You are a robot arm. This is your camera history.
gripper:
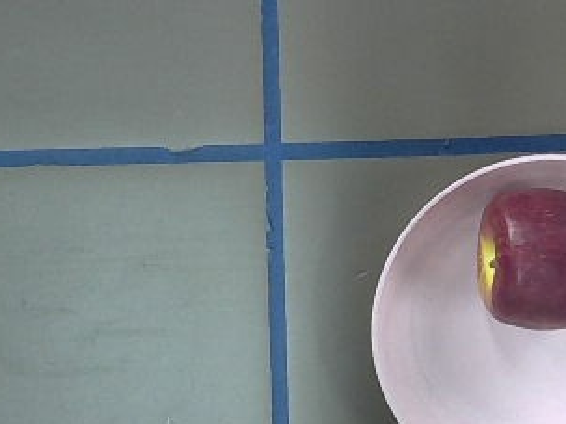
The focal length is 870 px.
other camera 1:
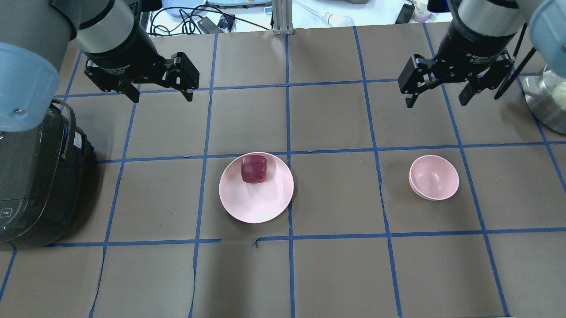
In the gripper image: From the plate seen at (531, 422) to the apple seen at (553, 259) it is 12.9 cm.
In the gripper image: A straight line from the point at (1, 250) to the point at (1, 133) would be 6.8 cm long.
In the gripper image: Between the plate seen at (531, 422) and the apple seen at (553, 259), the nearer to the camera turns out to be the apple.
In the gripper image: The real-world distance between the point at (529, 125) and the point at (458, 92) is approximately 4.5 cm.
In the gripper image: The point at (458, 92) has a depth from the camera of 49.8 cm.
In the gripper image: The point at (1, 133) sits 51.3 cm from the camera.
